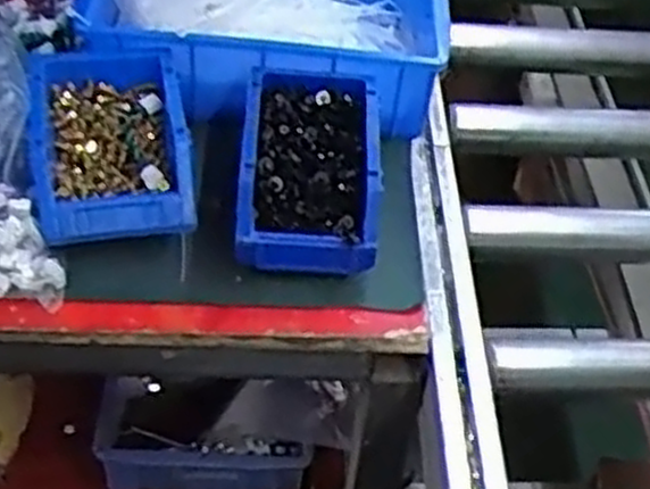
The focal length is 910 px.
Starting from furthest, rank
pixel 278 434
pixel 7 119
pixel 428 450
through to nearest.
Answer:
pixel 278 434, pixel 7 119, pixel 428 450

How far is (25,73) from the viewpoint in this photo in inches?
28.42

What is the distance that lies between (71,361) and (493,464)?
30.0 centimetres

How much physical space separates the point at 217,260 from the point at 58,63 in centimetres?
20.0

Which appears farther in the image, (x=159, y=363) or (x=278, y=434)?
(x=278, y=434)

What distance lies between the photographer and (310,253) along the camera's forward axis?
647mm

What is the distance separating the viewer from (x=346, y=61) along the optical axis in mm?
754

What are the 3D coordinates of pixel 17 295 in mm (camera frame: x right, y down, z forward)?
(-206, 34, 624)

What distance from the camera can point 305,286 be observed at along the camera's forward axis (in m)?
0.65

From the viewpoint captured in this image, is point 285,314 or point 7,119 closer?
point 285,314

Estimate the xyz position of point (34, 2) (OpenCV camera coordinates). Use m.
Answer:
(-0.251, -0.209, 0.813)

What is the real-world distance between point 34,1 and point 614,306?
63.7 centimetres

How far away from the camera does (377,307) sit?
0.65 metres

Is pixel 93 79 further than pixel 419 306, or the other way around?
pixel 93 79

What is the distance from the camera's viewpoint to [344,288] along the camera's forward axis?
0.65 meters

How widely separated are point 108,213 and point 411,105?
0.28 metres

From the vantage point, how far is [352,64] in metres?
0.75

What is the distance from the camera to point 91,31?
735mm

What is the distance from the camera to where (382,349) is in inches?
25.47

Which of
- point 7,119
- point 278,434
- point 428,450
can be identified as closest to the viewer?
point 428,450

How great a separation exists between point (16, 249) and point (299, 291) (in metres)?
0.20

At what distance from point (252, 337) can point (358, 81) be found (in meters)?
0.24

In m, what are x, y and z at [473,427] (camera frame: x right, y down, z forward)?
(0.102, 0.125, 0.614)
